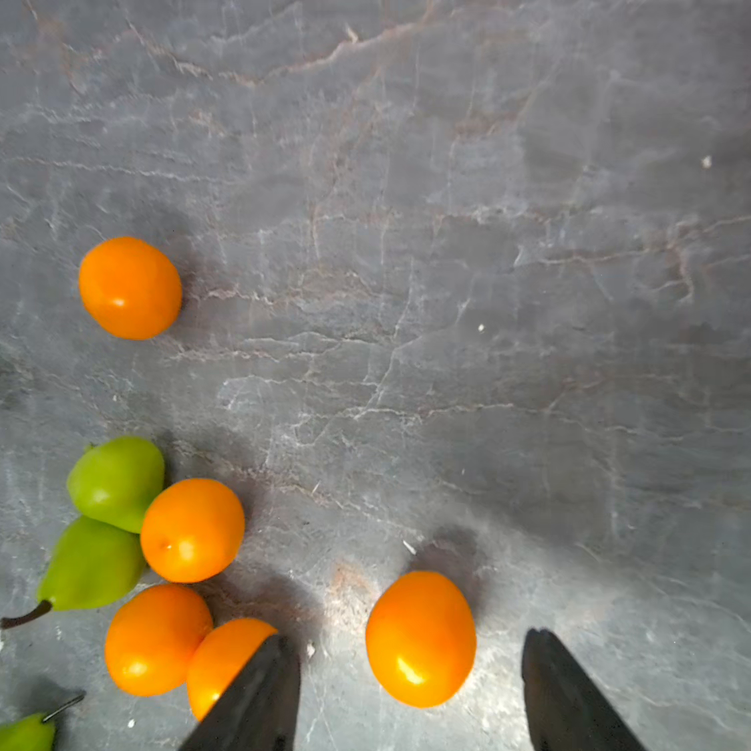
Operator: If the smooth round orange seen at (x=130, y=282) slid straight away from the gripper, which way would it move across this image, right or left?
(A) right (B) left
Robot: (B) left
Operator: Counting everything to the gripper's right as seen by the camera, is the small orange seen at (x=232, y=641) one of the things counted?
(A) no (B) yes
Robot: (A) no
